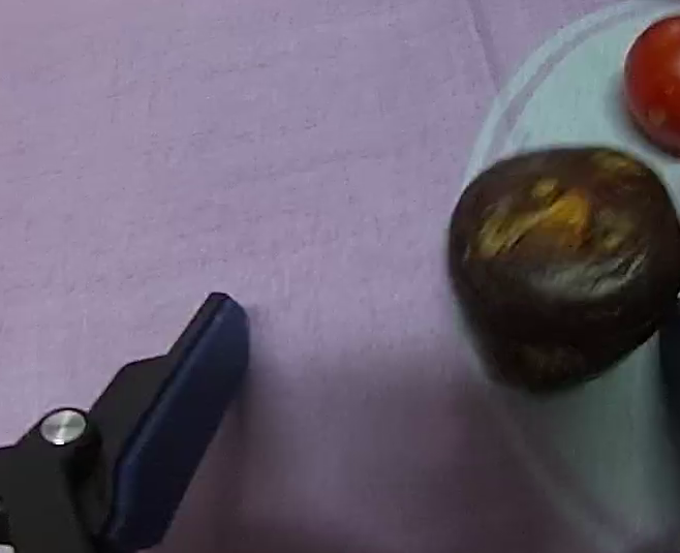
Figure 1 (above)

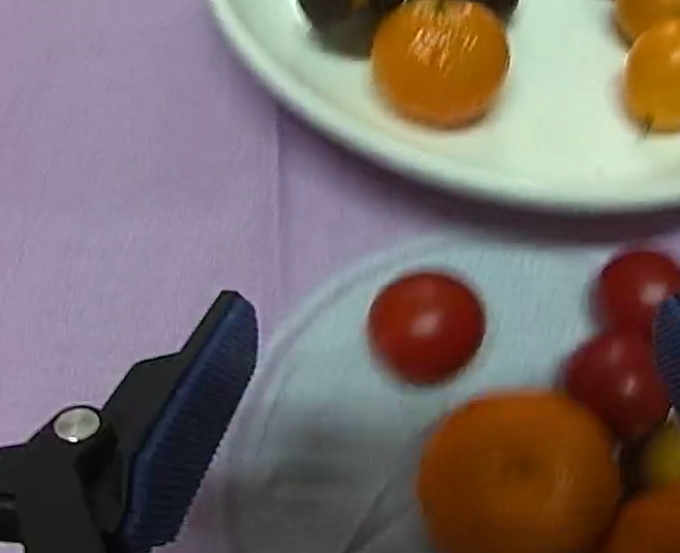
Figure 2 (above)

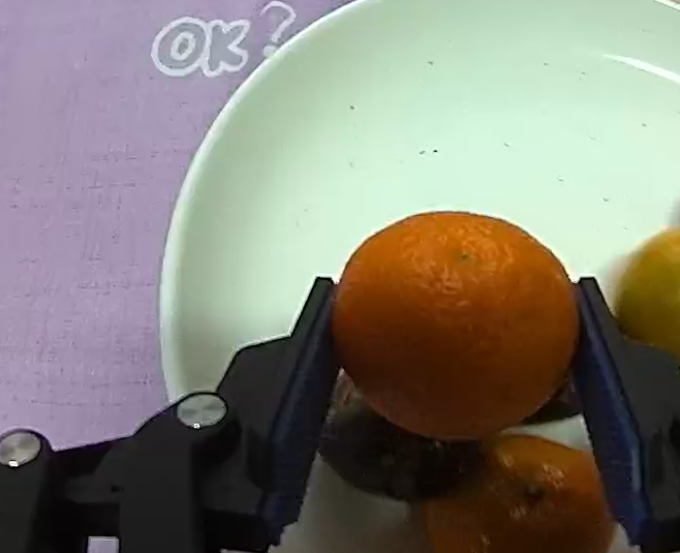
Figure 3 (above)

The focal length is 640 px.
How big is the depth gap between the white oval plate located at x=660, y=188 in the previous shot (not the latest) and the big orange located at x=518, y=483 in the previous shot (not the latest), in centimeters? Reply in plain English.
Taking the big orange located at x=518, y=483 in the previous shot (not the latest) as the reference, the white oval plate located at x=660, y=188 in the previous shot (not the latest) is farther away by 2.9 centimetres.
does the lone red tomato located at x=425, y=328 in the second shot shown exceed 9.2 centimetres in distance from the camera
Yes.
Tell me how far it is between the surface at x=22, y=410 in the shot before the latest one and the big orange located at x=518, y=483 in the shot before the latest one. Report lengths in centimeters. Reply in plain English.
Straight-line distance, the surface at x=22, y=410 in the shot before the latest one to the big orange located at x=518, y=483 in the shot before the latest one: 13.3 centimetres.
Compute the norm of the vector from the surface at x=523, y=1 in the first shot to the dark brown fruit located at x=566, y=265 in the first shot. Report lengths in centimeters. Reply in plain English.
The Euclidean distance from the surface at x=523, y=1 in the first shot to the dark brown fruit located at x=566, y=265 in the first shot measures 8.6 centimetres.
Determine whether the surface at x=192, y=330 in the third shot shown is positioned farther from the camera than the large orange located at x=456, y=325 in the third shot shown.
Yes.
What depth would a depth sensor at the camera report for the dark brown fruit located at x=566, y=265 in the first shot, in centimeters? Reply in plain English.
The distance from the camera to the dark brown fruit located at x=566, y=265 in the first shot is 10.0 centimetres.
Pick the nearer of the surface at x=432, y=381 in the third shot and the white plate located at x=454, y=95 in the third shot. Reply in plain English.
Between the surface at x=432, y=381 in the third shot and the white plate located at x=454, y=95 in the third shot, the one more in the foreground is the surface at x=432, y=381 in the third shot.
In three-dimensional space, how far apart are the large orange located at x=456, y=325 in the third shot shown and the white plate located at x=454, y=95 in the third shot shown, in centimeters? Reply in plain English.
From the large orange located at x=456, y=325 in the third shot shown to the white plate located at x=454, y=95 in the third shot shown it is 13.9 centimetres.
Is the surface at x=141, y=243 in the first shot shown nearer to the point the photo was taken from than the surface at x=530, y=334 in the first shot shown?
No.
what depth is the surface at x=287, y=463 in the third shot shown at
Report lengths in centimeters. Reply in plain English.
Relative to the camera, the surface at x=287, y=463 in the third shot shown sits at a depth of 8.6 centimetres.
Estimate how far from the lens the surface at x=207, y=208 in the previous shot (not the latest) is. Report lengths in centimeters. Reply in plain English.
The photo places the surface at x=207, y=208 in the previous shot (not the latest) at a depth of 19.3 centimetres.
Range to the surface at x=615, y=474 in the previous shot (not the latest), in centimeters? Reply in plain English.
Seen from the camera, the surface at x=615, y=474 in the previous shot (not the latest) lies at a depth of 12.8 centimetres.
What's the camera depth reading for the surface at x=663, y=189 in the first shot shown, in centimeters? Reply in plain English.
The z-distance from the camera to the surface at x=663, y=189 in the first shot shown is 10.3 centimetres.
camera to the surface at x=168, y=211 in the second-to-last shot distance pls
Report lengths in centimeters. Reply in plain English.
The surface at x=168, y=211 in the second-to-last shot sits 19.3 centimetres from the camera.
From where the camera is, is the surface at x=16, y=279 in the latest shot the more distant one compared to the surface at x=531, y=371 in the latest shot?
Yes.
